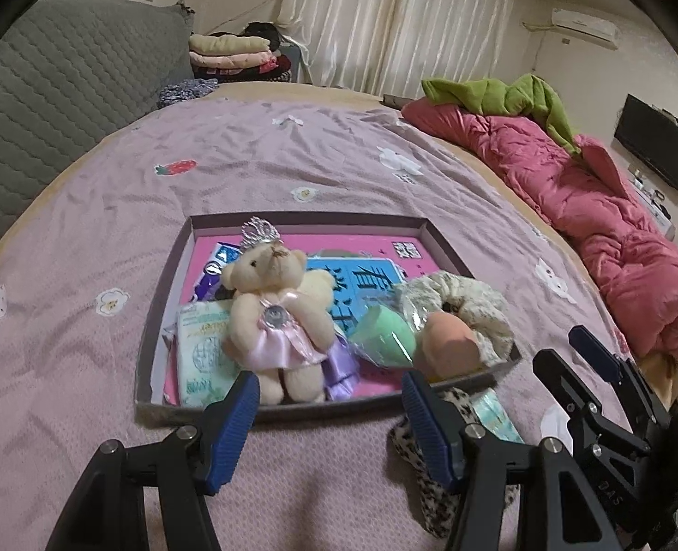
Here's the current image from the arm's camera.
### Is the spot at <392, 112> less than 500 millimetres out from the lens? Yes or no?
no

### What's the length of the vector from the spot at <246, 155> to the spot at <332, 146> (mm)? Just the number.
189

### I'm trying to figure out if the spot at <518, 326> or the spot at <332, 146> is closer to the camera. Which?
spot at <518, 326>

### Distance of the spot at <462, 289> from the lens (mm)? Just the number.
252

### Say the depth of the spot at <246, 155>. Measure in mm. Just the number.
464

